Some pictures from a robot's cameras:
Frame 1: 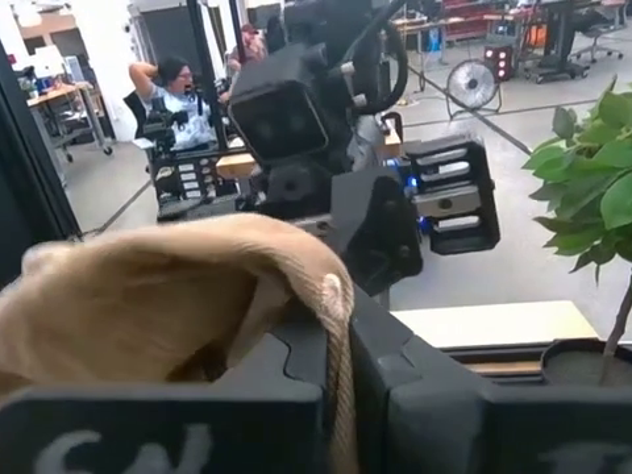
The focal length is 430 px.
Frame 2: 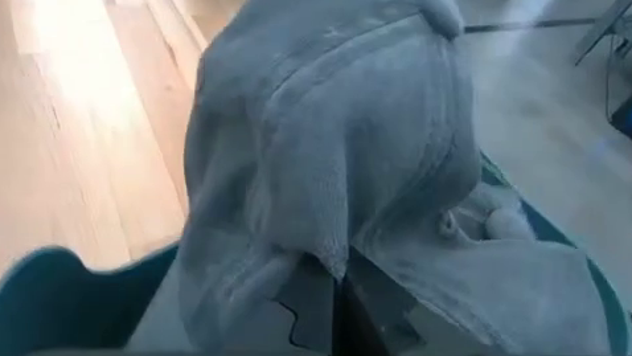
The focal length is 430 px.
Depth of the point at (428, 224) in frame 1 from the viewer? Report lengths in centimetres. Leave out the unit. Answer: 23.5
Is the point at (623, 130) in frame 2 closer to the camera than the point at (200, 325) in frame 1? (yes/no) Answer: no
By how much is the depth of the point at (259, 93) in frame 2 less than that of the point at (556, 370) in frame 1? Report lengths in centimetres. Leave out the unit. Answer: 43.7
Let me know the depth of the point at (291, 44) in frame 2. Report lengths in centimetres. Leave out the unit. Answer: 10.6
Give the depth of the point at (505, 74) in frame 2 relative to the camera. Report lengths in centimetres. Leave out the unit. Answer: 259.1
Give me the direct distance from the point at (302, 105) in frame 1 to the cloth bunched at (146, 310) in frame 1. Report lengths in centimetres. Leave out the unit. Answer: 14.7
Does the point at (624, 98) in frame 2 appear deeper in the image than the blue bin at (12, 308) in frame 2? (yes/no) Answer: yes
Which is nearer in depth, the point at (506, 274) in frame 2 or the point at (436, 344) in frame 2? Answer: point at (436, 344) in frame 2
